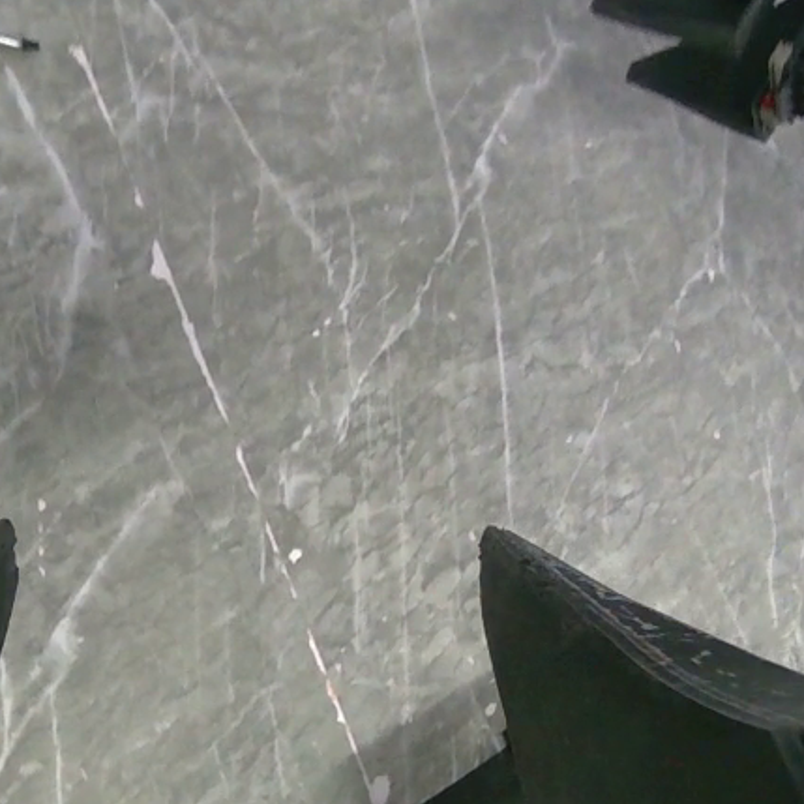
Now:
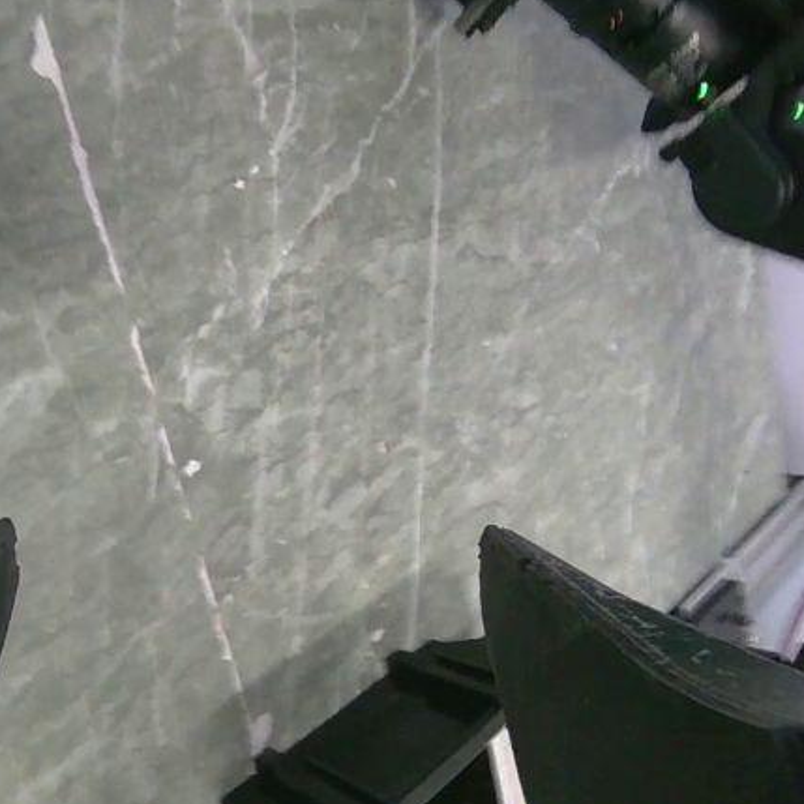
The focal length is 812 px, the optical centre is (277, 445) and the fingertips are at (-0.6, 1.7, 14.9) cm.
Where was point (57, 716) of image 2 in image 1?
[193, 759]
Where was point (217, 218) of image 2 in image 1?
[299, 360]
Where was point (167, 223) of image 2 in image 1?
[259, 368]
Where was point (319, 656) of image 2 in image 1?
[431, 725]
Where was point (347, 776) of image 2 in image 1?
out of view
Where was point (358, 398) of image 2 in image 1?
[443, 493]
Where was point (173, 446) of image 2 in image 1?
[277, 538]
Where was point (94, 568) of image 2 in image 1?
[217, 636]
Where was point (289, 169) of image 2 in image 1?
[357, 317]
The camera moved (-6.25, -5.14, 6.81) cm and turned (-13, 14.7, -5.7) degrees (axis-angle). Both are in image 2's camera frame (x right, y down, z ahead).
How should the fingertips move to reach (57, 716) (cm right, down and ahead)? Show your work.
Match in image 1: (193, 759)
Lens distortion: small
Corrected for the turn = (193, 759) rotated by (13, -14.7, 5.7) degrees = (-40, 554)
Disparity in y = 554 − 716 = -162 px
Pixels from centre = 554 − 445 = 109 px
Depth = (focal length × move down − pixels from centre × move ahead) ÷ disparity = (812 × (-5.14) − 109 × 6.81) ÷ (-162) = (-4173.68 − 742.29) ÷ (-162) = -4915.97 ÷ (-162) = 30.3 cm
Right of the camera = (x − centre x) × depth ÷ focal length = (57 − 277) × 30.3 ÷ 812 = -8.2 cm
Down from the camera = (y − centre y) × depth ÷ focal length = (716 − 445) × 30.3 ÷ 812 = 10.1 cm
From the fingertips = (right, down, depth) − fingertips = (-8.2, 10.1, 30.3) − (-0.6, 1.7, 14.9) = (-7.6, 8.4, 15.4) cm
Is that point where the fingertips would close? no
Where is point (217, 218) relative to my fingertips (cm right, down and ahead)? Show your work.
Match in image 1: (299, 360)
Lens distortion: small
Corrected for the turn = (299, 360) rotated by (13, -14.7, 5.7) degrees = (101, 152)
Disparity in x = 101 − 217 = -116 px
Pixels from centre = 101 − 277 = -176 px
Depth = (focal length × move right − pixels from centre × move ahead) ÷ disparity = (812 × (-6.25) − (-176) × 6.81) ÷ (-116) = (-5075 − (-1198.56)) ÷ (-116) = -3876.44 ÷ (-116) = 33.4 cm
Right of the camera = (x − centre x) × depth ÷ focal length = (217 − 277) × 33.4 ÷ 812 = -2.5 cm
Down from the camera = (y − centre y) × depth ÷ focal length = (218 − 445) × 33.4 ÷ 812 = -9.3 cm
From the fingertips = (right, down, depth) − fingertips = (-2.5, -9.3, 33.4) − (-0.6, 1.7, 14.9) = (-1.9, -11.0, 18.5) cm
Is that point where the fingertips would close? no
